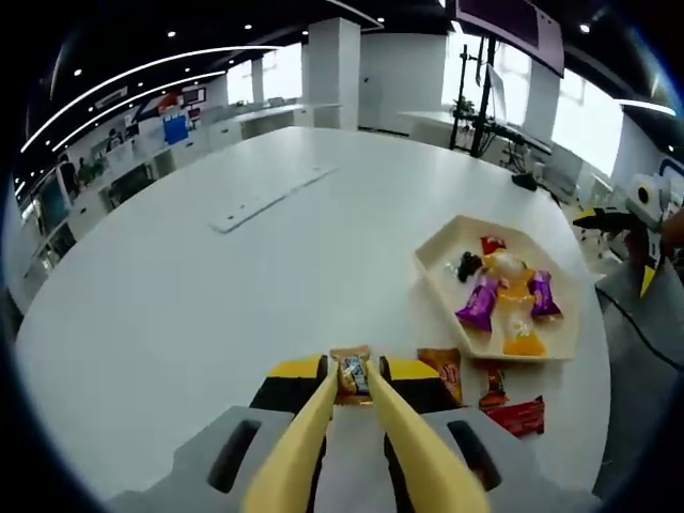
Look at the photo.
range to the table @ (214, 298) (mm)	209
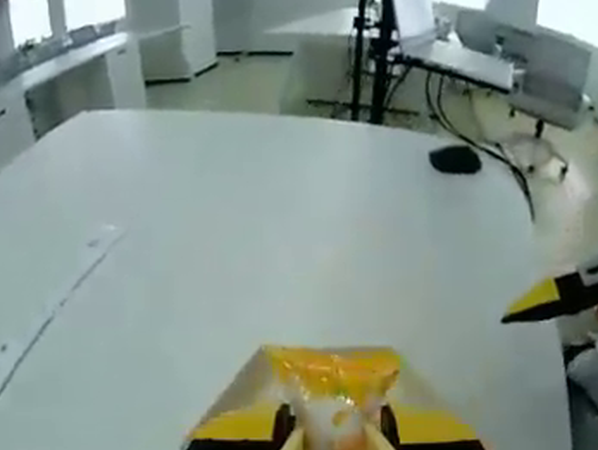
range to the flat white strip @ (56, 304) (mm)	378
